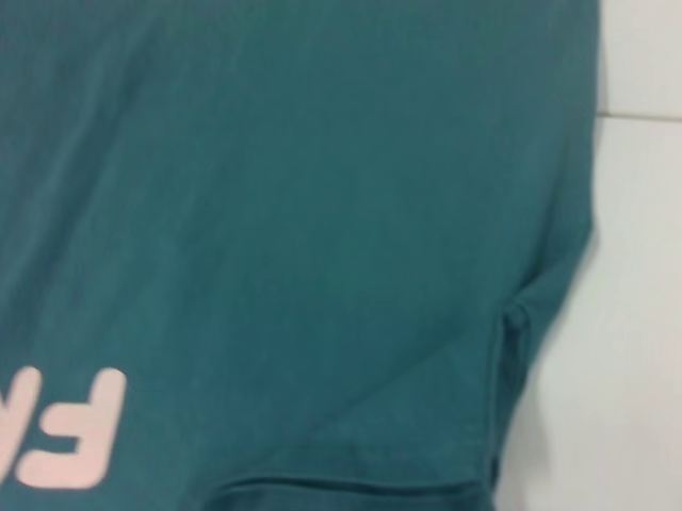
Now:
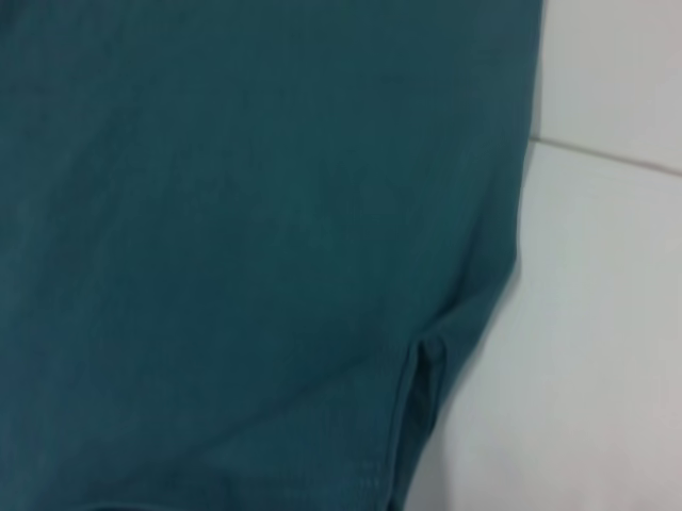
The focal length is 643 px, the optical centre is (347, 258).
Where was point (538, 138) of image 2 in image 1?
[607, 114]
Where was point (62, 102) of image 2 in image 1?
[184, 148]
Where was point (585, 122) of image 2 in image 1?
[653, 91]
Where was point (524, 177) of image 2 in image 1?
[595, 151]
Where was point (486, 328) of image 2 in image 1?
[569, 295]
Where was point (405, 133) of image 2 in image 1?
[476, 128]
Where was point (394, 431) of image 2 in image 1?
[489, 393]
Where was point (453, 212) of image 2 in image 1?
[527, 193]
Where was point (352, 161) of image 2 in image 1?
[429, 161]
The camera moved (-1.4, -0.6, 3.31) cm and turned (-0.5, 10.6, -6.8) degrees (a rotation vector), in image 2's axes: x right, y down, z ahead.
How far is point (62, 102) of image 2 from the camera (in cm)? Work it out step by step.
Match in image 1: (184, 148)
Lens distortion: small
Corrected for the turn = (184, 148) rotated by (0.5, -10.6, 6.8) degrees = (65, 108)
Disparity in y = 108 - 102 = 6 px, too small to triangulate
Depth by eye ≈ 26.2 cm
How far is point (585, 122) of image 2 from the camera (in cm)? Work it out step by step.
Match in image 1: (653, 91)
Lens distortion: small
Corrected for the turn = (653, 91) rotated by (0.5, -10.6, 6.8) degrees = (534, 125)
Disparity in x = 534 - 585 = -51 px
Pixels from centre = 534 - 347 = 187 px
Depth = (focal length × move right - pixels from centre × move ahead) / disparity = (643 × (-1.4) - 187 × 3.31) / (-51) = (-900.2 - 618.97) / (-51) = -1519.17 / (-51) = 29.8 cm
